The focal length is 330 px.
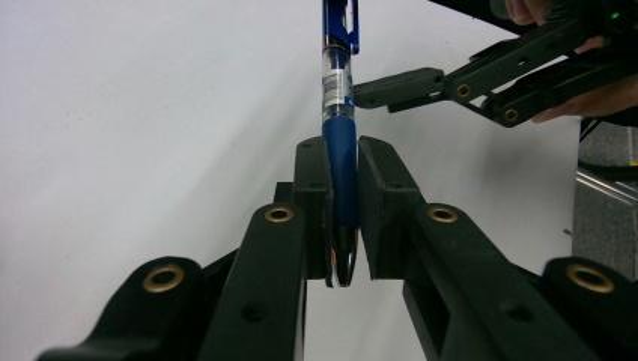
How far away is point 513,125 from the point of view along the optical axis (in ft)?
0.431

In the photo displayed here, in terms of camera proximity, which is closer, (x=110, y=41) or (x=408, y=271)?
(x=408, y=271)

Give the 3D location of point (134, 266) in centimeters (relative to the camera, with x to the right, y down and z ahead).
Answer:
(-10.1, 4.9, 18.0)

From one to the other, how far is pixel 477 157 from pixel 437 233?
211 millimetres

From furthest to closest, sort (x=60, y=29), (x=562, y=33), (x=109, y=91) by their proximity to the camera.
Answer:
1. (x=60, y=29)
2. (x=109, y=91)
3. (x=562, y=33)

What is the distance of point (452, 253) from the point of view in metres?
0.062

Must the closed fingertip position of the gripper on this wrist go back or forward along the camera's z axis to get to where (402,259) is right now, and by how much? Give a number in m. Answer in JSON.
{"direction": "back", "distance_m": 0.029}

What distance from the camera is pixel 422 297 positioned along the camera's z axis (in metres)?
0.076

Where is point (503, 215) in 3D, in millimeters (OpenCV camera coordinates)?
(130, 25, 226)

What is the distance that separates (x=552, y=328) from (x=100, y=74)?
30.7cm

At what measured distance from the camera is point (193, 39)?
0.285 metres

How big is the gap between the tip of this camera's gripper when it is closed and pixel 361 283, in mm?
95

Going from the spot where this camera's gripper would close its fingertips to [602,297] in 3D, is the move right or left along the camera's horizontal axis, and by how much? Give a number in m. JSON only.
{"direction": "right", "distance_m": 0.039}

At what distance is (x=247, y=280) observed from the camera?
0.188 feet

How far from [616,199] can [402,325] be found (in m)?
1.299

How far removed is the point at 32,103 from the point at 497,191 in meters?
0.340

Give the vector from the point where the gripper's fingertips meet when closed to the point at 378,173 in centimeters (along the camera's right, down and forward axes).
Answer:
(0.5, -0.8, -2.7)

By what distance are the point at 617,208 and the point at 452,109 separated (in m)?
1.172

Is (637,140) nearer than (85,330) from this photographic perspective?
No

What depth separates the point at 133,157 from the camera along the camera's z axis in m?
0.217

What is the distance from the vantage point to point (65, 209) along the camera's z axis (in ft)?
0.631

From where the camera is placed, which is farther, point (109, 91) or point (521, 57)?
point (109, 91)

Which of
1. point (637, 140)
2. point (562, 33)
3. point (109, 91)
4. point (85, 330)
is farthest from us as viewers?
point (637, 140)

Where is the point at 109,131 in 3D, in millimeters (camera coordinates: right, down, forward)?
(-145, -33, 225)

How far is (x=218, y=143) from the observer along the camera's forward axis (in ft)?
0.756

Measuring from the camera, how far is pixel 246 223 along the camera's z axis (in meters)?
0.201

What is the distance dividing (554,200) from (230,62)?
27.6 centimetres
